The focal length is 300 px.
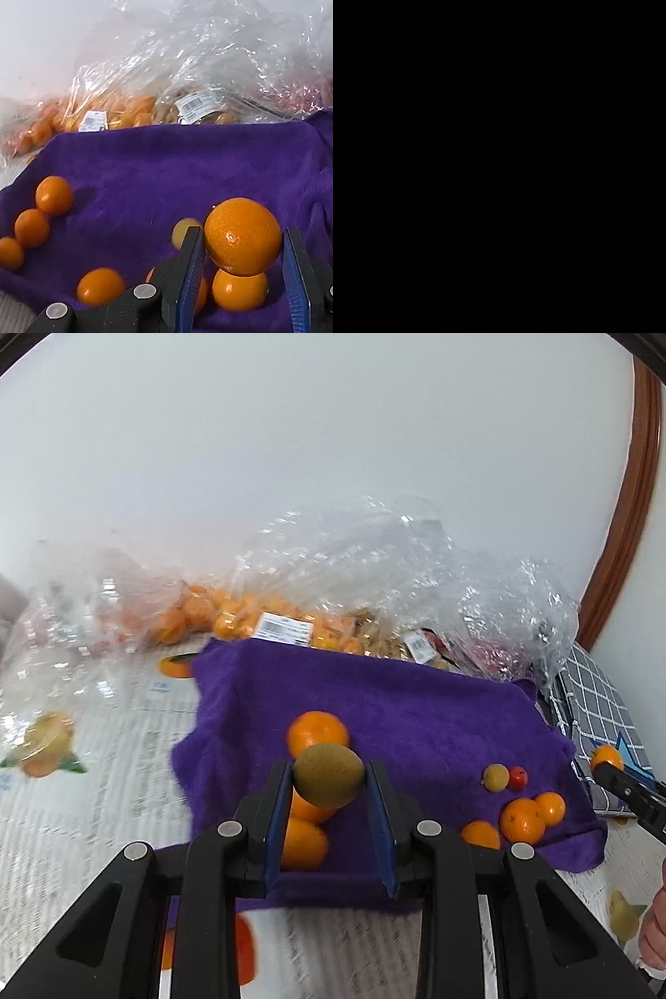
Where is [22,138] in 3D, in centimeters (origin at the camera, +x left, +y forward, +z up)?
(24.0, 44.3, 4.3)

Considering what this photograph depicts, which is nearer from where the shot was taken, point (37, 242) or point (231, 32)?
point (37, 242)

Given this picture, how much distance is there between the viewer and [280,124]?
0.873 ft

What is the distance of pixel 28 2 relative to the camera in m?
0.44

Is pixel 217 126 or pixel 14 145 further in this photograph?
pixel 14 145

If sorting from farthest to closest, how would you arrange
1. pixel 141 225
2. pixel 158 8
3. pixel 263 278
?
pixel 158 8
pixel 141 225
pixel 263 278

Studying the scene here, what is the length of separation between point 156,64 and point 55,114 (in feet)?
0.68

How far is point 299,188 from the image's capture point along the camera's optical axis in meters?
0.20

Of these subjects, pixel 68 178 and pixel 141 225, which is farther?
pixel 68 178

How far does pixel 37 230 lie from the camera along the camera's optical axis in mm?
271

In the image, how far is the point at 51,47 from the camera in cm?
48.7

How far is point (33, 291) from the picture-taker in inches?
7.62

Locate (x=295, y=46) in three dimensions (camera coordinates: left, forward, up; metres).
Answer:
(-0.128, 0.267, 0.126)

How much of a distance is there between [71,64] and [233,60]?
0.31m

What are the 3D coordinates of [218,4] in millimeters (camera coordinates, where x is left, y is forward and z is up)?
(-58, 343, 213)

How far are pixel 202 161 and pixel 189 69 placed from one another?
13.4 centimetres

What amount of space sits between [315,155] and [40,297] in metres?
0.24

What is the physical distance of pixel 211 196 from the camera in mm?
264

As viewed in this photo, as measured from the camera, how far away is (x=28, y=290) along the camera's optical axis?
0.20 meters

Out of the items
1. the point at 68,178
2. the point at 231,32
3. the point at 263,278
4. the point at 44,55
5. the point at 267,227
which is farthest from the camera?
the point at 44,55

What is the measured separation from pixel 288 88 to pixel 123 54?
246mm

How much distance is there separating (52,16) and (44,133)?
0.20 meters

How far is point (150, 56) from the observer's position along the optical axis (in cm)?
40.0
